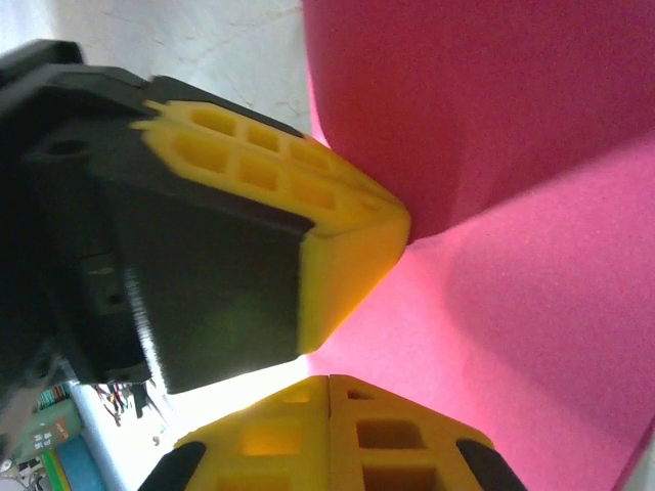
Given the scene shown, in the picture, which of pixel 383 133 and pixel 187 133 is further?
pixel 383 133

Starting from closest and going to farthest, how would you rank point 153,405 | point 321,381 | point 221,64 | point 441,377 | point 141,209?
1. point 141,209
2. point 321,381
3. point 441,377
4. point 221,64
5. point 153,405

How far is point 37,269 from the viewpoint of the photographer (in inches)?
2.91

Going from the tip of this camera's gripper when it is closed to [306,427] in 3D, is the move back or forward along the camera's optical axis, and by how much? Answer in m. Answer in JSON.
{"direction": "back", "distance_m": 0.024}

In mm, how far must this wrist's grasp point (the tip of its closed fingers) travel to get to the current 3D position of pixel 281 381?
88

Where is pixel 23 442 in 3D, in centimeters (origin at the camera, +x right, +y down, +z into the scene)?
(-49.4, 32.2, 65.7)

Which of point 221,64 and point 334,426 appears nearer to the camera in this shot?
point 334,426

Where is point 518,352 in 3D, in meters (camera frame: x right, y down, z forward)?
(0.046, 0.025, 0.093)

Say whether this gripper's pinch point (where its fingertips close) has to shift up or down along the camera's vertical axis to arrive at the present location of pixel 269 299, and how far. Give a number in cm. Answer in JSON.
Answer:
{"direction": "up", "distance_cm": 2.5}

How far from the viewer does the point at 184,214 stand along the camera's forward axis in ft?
0.22

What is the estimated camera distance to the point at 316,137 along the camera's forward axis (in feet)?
0.40

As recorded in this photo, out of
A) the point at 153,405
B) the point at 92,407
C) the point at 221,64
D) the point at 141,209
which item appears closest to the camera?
the point at 141,209

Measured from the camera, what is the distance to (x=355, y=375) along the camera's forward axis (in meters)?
0.14

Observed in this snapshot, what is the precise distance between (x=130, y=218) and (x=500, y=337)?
0.275ft

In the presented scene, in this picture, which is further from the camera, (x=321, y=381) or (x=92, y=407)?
(x=92, y=407)

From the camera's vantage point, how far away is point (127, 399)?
36.5 centimetres

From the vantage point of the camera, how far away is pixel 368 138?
0.11 m

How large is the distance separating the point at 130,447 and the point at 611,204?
0.53m

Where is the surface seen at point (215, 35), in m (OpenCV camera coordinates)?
(-0.039, -0.076, 0.143)

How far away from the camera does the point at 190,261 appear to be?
7.1 centimetres

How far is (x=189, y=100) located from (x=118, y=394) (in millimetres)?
372

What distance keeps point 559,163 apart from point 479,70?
2.5 centimetres

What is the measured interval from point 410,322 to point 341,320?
0.03 metres

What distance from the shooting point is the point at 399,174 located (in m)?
0.10

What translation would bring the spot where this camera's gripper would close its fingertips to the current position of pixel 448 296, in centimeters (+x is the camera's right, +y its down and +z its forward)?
(3.1, -2.2, 1.0)

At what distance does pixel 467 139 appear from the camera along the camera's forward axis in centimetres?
8.9
